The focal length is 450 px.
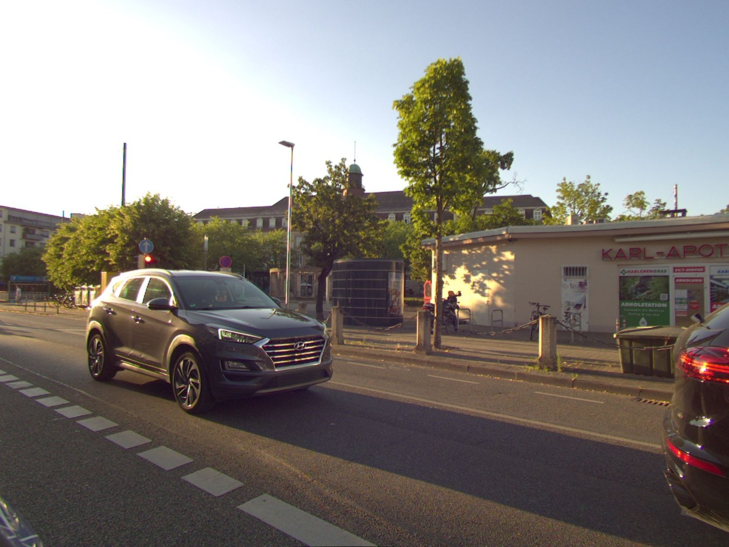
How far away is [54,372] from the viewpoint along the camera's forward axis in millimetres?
7463

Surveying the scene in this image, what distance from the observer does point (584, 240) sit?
17.6m

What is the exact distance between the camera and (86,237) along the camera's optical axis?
31.1 metres

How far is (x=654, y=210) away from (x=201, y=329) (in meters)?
42.5

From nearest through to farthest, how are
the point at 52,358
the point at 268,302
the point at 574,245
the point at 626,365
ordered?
the point at 268,302, the point at 52,358, the point at 626,365, the point at 574,245

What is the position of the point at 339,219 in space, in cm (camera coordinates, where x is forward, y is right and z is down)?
(2235, -127, -259)

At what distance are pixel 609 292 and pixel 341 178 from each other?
13178 mm

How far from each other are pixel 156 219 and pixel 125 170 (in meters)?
4.84

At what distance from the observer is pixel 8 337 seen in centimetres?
1261

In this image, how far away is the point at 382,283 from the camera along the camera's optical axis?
708 inches

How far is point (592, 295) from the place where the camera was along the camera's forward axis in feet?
57.2

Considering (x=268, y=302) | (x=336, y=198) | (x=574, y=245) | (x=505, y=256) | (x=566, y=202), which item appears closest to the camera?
(x=268, y=302)

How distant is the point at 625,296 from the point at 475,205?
8780mm

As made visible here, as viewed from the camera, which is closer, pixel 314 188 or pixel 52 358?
pixel 52 358

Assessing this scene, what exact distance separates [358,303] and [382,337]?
11.6 feet

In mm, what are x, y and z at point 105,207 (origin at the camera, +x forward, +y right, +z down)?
(32434, -18817, -4623)

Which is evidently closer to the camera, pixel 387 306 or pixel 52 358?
pixel 52 358

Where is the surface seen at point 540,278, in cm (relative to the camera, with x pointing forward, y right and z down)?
(1821, 695, 21)

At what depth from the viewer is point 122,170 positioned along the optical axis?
2987 cm

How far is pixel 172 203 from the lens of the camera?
30.4m

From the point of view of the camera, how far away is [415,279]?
133ft

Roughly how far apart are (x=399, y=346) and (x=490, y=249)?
916cm

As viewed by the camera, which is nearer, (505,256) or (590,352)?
(590,352)
